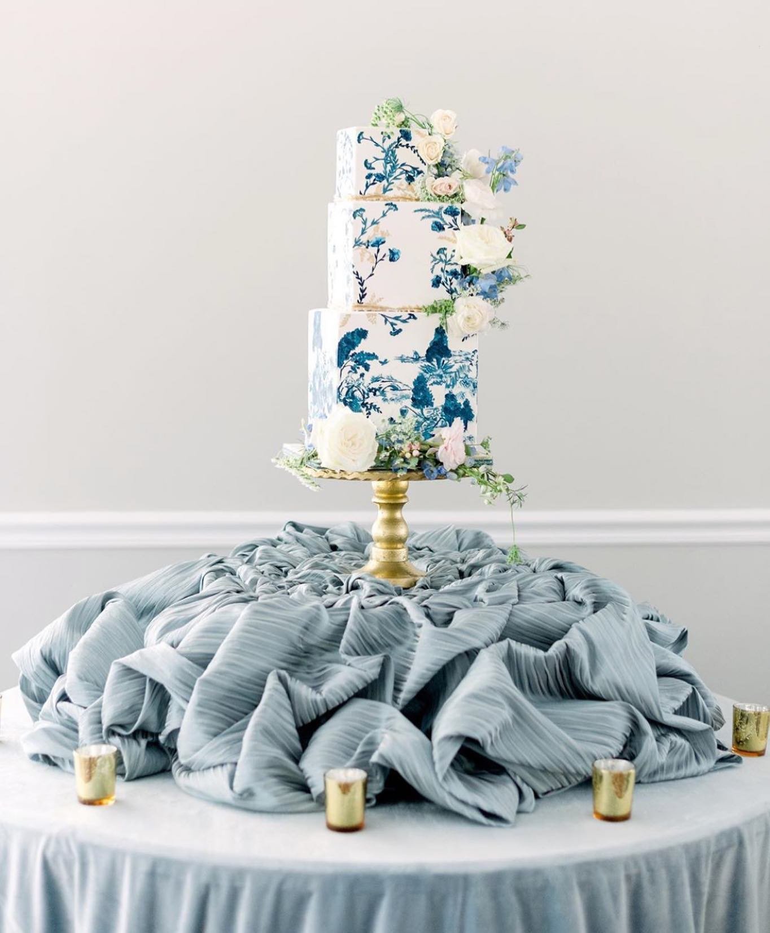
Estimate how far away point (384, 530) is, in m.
1.725
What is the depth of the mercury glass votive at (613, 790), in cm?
123.4
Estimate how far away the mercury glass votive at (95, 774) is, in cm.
125.6
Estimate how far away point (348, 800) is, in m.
1.183
